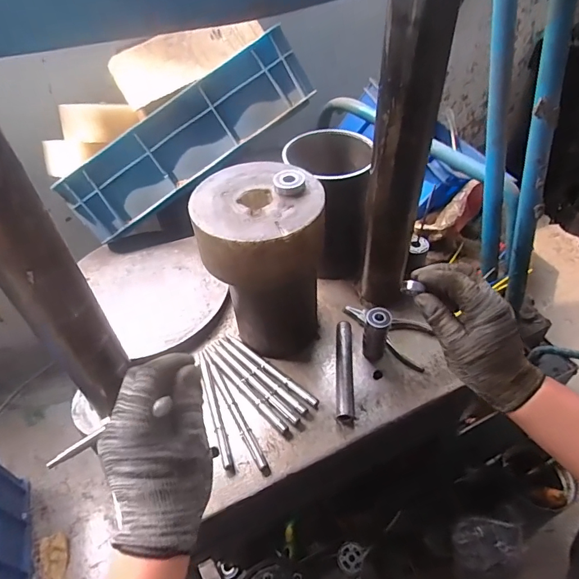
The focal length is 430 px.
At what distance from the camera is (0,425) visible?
1028 millimetres

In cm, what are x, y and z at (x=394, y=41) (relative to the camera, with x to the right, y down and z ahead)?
(9.8, -23.2, 40.6)

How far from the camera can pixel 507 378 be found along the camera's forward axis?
42.2 centimetres

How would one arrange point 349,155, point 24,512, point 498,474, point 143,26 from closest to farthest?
point 143,26 → point 349,155 → point 498,474 → point 24,512

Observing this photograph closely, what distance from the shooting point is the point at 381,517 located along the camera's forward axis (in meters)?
0.863

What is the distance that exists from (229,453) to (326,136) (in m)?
0.450

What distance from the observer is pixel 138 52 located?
67.1 cm

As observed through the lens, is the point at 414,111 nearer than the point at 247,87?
Yes

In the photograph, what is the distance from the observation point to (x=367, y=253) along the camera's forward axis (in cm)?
59.9

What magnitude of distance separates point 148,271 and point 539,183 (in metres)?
0.565

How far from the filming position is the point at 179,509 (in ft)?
1.055

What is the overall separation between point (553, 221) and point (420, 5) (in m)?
1.311

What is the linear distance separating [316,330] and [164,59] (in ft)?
1.583

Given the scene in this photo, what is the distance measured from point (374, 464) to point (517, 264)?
52.3cm

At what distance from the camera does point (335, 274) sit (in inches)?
26.64

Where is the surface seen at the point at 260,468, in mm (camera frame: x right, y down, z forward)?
(-32, 200, 484)

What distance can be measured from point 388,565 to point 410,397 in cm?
44.5

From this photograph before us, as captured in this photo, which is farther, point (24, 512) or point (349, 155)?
point (24, 512)

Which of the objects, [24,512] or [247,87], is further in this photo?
[24,512]

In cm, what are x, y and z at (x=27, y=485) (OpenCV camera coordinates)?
(-54.7, 41.1, 90.6)

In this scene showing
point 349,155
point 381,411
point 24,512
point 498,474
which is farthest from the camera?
point 24,512

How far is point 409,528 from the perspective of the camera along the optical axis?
2.706 ft

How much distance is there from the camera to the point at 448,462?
35.46 inches
